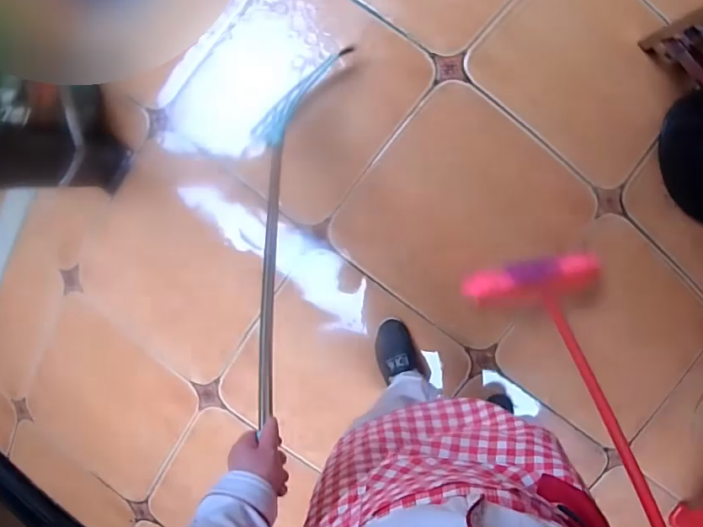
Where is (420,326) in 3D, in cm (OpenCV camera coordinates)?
(16.1, 14.9, 121.4)

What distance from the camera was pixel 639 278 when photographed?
1157 mm

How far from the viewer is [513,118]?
1118 millimetres

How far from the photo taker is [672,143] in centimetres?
107.8

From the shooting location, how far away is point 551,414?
121.2 centimetres

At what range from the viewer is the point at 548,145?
111.7cm

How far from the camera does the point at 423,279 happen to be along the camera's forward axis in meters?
1.205

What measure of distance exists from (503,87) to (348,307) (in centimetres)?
64.9

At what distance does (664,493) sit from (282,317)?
3.914 ft

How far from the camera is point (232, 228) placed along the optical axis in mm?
1315

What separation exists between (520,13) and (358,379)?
3.197 ft

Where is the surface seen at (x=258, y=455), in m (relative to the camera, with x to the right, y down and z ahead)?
(-0.103, 0.199, 0.518)

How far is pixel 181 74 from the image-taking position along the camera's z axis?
127.6cm

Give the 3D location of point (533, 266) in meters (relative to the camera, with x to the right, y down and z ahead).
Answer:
(0.390, 0.006, 1.072)

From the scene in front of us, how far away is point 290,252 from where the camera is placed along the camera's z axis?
1330mm
